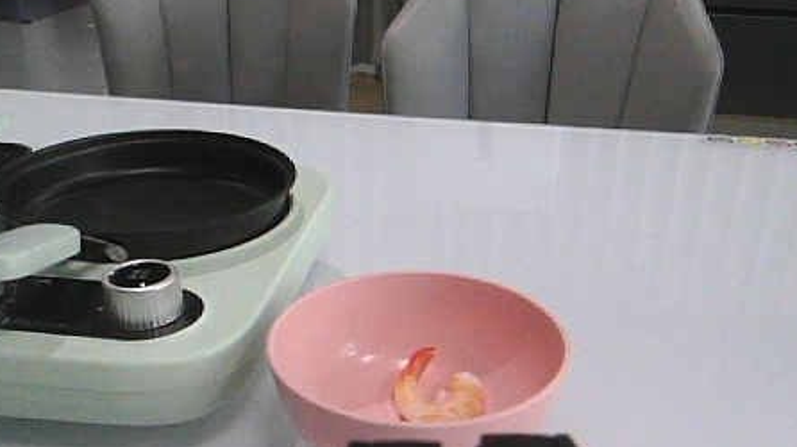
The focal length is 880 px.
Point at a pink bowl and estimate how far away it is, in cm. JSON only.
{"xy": [340, 347], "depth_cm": 42.3}
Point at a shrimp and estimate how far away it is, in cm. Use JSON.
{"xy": [458, 401], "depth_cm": 41.5}
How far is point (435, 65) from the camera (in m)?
1.279
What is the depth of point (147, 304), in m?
0.381
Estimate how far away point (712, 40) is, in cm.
118.0
